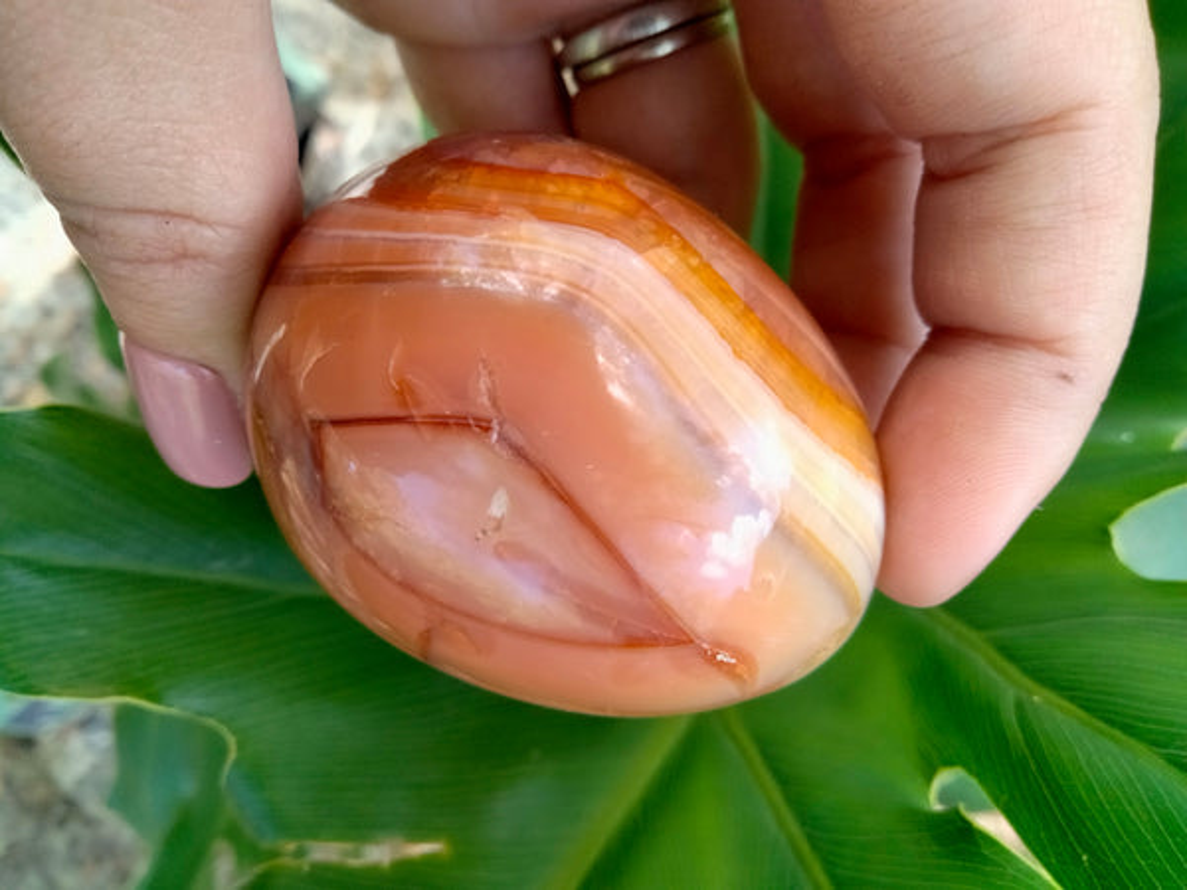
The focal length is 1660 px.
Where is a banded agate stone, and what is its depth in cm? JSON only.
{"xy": [562, 432], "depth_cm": 14.2}
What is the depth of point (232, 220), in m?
0.151
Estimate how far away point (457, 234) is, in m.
0.146
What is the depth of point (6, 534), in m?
0.187
